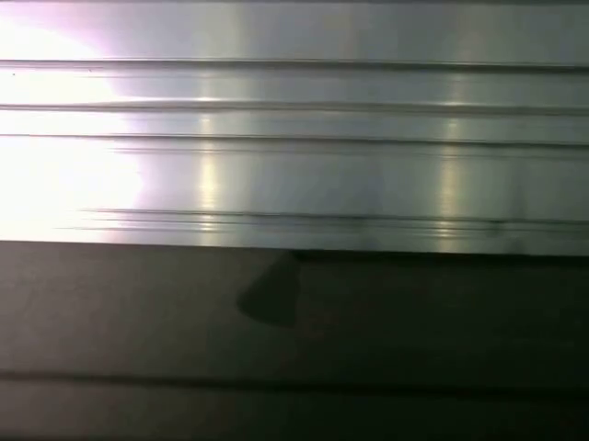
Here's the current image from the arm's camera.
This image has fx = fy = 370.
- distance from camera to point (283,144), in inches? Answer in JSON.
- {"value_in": 8.6}
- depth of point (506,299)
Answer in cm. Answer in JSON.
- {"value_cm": 21.6}
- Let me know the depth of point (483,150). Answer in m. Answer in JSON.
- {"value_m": 0.214}
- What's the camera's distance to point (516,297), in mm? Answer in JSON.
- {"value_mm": 217}
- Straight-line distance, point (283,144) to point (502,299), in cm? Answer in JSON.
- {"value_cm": 16.1}
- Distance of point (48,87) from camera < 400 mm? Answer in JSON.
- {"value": true}
